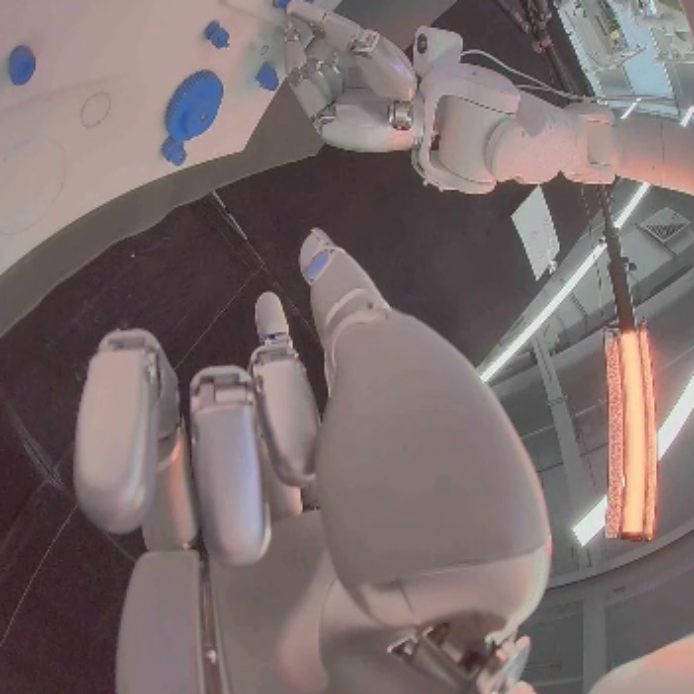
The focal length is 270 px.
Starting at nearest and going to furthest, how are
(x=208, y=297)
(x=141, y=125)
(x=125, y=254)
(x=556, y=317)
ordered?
(x=141, y=125) → (x=125, y=254) → (x=208, y=297) → (x=556, y=317)

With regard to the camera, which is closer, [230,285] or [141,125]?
[141,125]

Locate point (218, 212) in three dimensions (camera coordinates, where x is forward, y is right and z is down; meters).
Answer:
(0.886, -0.481, -0.404)

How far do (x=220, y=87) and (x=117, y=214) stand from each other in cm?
15.2

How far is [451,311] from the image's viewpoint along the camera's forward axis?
1152 millimetres

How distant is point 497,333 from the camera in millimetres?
1212

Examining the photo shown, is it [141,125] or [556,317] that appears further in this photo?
[556,317]

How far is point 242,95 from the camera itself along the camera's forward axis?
9.91 inches

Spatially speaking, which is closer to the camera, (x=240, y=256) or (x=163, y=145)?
(x=163, y=145)

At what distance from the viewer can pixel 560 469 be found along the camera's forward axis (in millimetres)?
2126

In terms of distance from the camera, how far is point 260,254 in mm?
1003

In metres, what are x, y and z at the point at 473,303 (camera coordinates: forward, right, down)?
(1.145, 0.583, -0.161)

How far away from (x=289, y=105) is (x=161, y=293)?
653 mm

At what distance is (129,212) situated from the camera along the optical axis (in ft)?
0.750

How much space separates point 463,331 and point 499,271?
28.0 cm

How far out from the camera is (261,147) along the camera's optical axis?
0.422 meters

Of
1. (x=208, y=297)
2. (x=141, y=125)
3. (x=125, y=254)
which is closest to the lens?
(x=141, y=125)

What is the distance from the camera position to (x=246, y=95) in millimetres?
258

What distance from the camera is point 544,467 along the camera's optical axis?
7.518 ft

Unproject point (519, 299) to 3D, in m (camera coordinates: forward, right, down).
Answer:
(1.149, 0.846, -0.188)

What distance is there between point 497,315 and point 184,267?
52.77 inches

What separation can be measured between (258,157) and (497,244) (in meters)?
1.034

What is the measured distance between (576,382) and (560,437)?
0.785 meters
